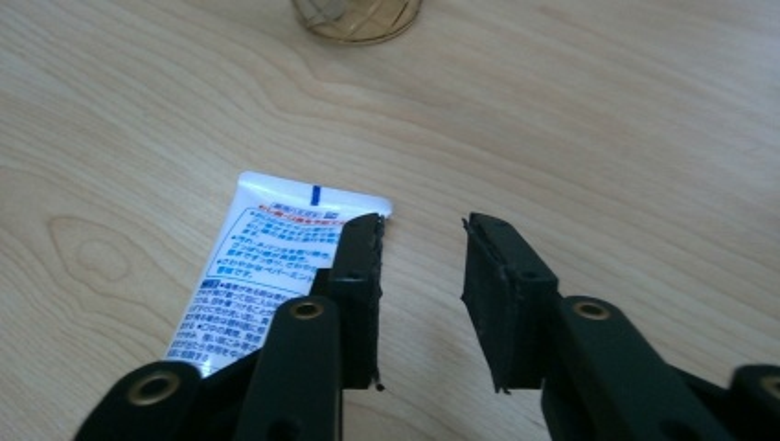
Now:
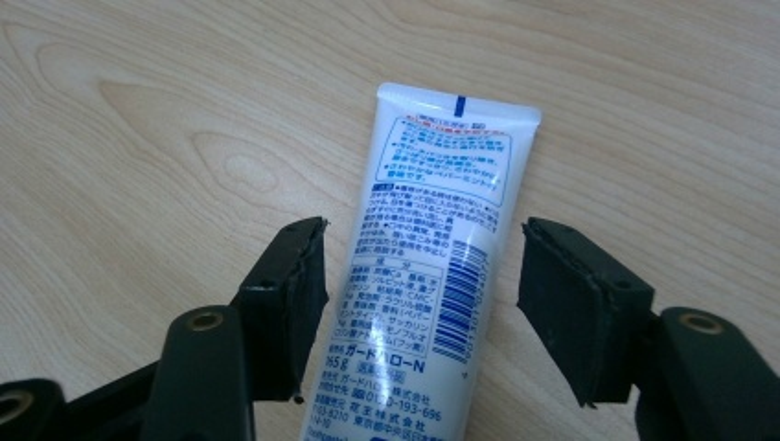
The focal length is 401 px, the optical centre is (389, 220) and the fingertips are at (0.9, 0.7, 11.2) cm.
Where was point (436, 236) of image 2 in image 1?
[247, 339]
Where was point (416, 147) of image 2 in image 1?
[256, 241]
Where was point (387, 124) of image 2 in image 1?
[235, 214]
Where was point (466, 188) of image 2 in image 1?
[290, 285]
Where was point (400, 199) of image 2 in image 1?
[220, 298]
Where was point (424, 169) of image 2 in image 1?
[254, 265]
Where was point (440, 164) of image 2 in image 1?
[274, 259]
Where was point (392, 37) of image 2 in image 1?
[267, 125]
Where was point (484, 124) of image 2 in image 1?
[338, 213]
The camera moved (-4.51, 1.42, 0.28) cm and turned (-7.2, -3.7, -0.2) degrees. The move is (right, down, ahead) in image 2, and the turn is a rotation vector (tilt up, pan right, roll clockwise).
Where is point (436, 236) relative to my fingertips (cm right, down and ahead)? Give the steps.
Match in image 1: (247, 339)
Lens distortion: small
With the camera's turn undone = (247, 339) rotated by (7.2, 3.7, 0.2) degrees = (279, 284)
Parallax in x = 279 - 436 = -157 px
Pixels from centre = 279 - 389 = -110 px
Depth = (focal length · move right - pixels from centre · move ahead) / parallax = (401 · (-4.51) - (-110) · 0.28) / (-157) = (-1808.51 - (-30.8)) / (-157) = -1777.71 / (-157) = 11.3 cm
Right of the camera = (x - centre x) · depth / focal length = (436 - 389) · 11.3 / 401 = 1.3 cm
Down from the camera = (y - centre y) · depth / focal length = (236 - 220) · 11.3 / 401 = 0.5 cm
From the fingertips = (right, down, depth) - fingertips = (1.3, 0.5, 11.3) - (0.9, 0.7, 11.2) = (0.4, -0.2, 0.1) cm
If I closed now, would that point be between the fingertips? yes
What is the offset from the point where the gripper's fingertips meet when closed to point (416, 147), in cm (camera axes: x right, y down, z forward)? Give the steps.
Match in image 1: (256, 241)
Lens distortion: small
With the camera's turn undone = (256, 241) rotated by (7.2, 3.7, 0.2) degrees = (284, 190)
Parallax in x = 284 - 416 = -132 px
Pixels from centre = 284 - 389 = -105 px
Depth = (focal length · move right - pixels from centre · move ahead) / parallax = (401 · (-4.51) - (-105) · 0.28) / (-132) = (-1808.51 - (-29.4)) / (-132) = -1779.11 / (-132) = 13.5 cm
Right of the camera = (x - centre x) · depth / focal length = (416 - 389) · 13.5 / 401 = 0.9 cm
Down from the camera = (y - centre y) · depth / focal length = (147 - 220) · 13.5 / 401 = -2.5 cm
From the fingertips = (right, down, depth) - fingertips = (0.9, -2.5, 13.5) - (0.9, 0.7, 11.2) = (0.0, -3.2, 2.3) cm
If I closed now, would that point be between the fingertips? no
